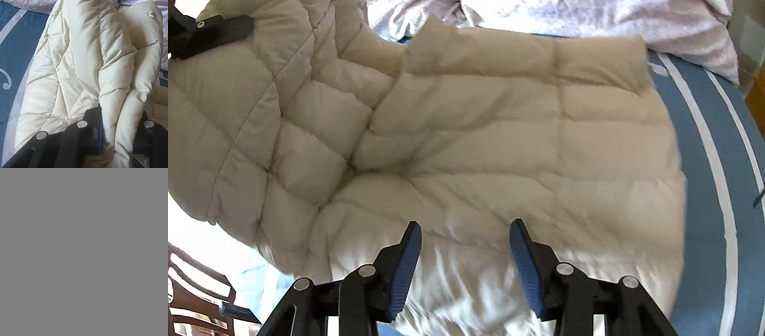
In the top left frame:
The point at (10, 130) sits 24 centimetres from the camera.
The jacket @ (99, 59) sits 10 centimetres from the camera.
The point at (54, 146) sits 7 centimetres from the camera.
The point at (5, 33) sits 32 centimetres from the camera.
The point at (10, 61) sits 30 centimetres from the camera.
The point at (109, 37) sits 9 centimetres from the camera.
